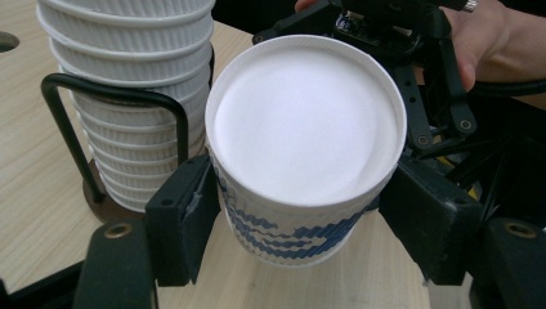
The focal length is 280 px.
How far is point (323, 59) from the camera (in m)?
0.083
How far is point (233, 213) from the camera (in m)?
0.089
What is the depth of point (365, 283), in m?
0.234
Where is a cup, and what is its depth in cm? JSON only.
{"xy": [305, 112], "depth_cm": 7.9}
